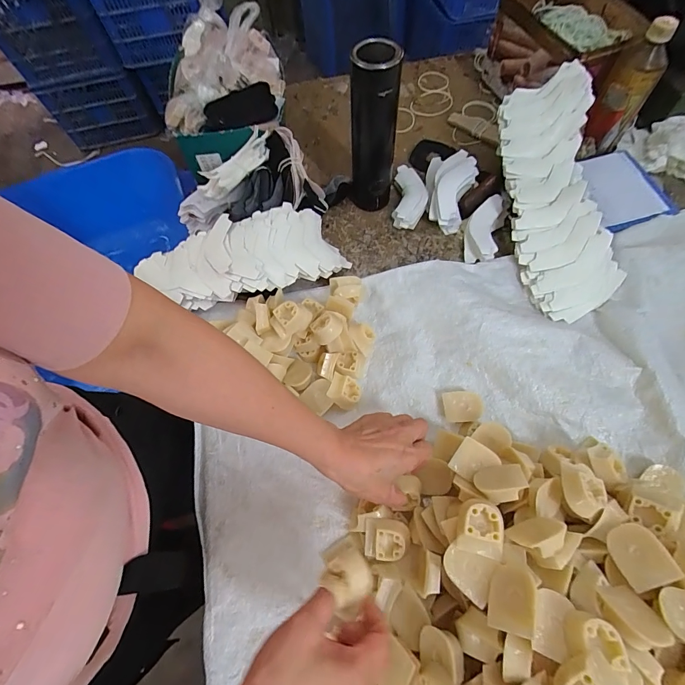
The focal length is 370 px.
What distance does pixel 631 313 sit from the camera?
49.8 centimetres

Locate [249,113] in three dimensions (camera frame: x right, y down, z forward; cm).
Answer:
(-14.8, -36.4, 58.2)

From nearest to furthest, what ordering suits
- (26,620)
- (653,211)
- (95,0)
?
(26,620)
(653,211)
(95,0)

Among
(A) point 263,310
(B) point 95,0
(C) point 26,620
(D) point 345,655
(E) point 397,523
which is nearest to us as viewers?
(C) point 26,620

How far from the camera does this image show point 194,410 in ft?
0.903

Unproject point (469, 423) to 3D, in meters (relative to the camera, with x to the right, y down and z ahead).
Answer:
(0.156, 0.100, 0.450)

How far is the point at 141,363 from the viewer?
0.246 metres

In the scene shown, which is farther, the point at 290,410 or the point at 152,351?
the point at 290,410

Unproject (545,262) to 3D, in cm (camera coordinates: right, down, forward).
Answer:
(29.7, -11.7, 53.4)

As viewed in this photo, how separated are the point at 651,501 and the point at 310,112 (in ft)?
2.709

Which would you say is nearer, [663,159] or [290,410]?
[290,410]

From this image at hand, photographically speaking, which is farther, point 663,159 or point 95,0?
point 95,0

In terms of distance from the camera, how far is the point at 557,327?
501mm

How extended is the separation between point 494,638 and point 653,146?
31.25 inches

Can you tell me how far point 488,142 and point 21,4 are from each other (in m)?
1.784

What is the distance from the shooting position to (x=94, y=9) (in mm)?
1362

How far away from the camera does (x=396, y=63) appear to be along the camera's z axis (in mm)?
438

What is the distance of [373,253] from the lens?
59.1cm

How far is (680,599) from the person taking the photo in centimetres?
29.7

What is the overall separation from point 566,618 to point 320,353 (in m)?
0.355

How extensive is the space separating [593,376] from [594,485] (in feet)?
0.564

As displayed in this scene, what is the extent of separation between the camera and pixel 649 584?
0.302 m

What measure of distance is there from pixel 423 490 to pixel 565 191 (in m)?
0.485
